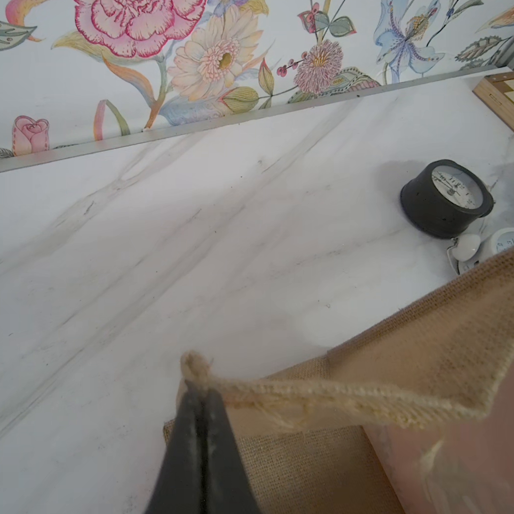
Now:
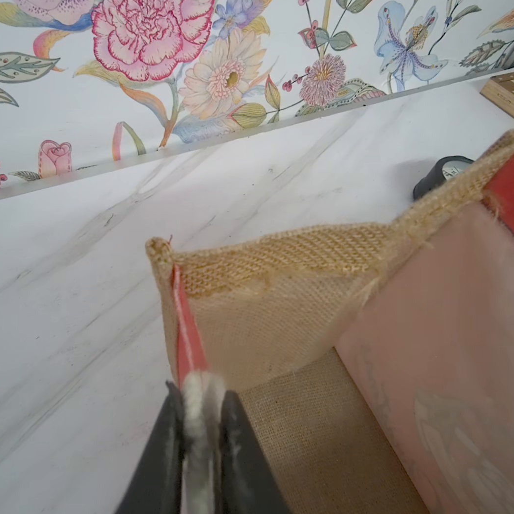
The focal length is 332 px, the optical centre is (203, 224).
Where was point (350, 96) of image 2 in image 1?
[344, 85]
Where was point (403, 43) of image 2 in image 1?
[403, 33]
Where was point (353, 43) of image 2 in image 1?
[352, 30]
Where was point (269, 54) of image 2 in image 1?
[265, 36]
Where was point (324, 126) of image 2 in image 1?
[316, 117]
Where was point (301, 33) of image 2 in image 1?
[301, 15]
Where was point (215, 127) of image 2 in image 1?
[205, 110]
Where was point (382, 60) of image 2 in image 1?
[380, 50]
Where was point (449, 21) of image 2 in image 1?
[450, 13]
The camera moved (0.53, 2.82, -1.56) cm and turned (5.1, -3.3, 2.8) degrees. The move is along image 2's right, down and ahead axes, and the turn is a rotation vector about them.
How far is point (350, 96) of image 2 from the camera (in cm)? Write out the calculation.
Same point in image 1: (344, 85)
Lens distortion: small, but non-square pixels can throw off triangulation
Depth ≈ 59.5 cm
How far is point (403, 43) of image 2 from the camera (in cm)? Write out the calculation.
Same point in image 1: (403, 33)
Lens distortion: small, but non-square pixels can throw off triangulation
Depth ≈ 56.6 cm
